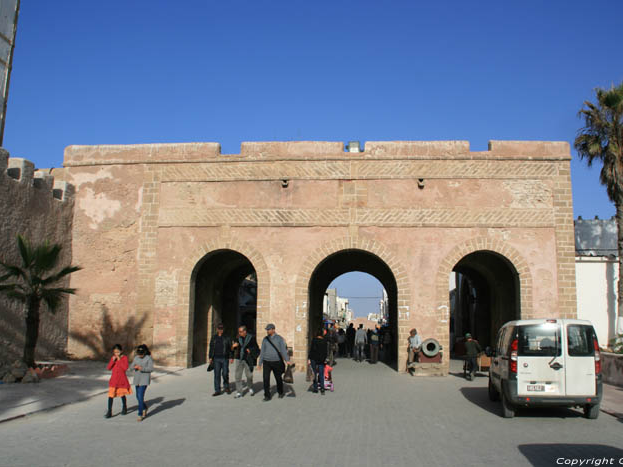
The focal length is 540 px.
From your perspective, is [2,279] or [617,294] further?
[617,294]

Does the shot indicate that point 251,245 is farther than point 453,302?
No

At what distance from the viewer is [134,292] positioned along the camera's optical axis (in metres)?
16.6

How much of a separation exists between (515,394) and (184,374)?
30.3 ft

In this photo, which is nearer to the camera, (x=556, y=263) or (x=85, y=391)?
(x=85, y=391)

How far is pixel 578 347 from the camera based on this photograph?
29.0 feet

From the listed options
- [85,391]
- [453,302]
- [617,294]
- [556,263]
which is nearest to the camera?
[85,391]

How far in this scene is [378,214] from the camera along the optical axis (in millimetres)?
16080

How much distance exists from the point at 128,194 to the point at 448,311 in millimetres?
10385

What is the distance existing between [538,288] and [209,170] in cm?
1039

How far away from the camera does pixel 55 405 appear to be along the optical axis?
31.9 ft

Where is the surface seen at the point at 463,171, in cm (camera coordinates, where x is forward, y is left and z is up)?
(1609, -456, 186)

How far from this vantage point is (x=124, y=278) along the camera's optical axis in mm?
16743

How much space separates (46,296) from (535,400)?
10540 mm

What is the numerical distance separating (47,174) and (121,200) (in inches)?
89.2

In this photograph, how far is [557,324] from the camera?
9.02 metres

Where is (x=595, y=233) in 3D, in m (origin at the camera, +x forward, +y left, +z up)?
(24.99, -13.29, 0.00)

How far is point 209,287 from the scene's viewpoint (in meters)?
18.2

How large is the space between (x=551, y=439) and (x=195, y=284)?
39.0 ft

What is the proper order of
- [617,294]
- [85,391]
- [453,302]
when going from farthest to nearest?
[453,302]
[617,294]
[85,391]

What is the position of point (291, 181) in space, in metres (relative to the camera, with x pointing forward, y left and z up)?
(16.52, 0.61, 1.59)

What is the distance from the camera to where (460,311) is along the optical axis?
28.0m

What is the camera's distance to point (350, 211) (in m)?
16.1
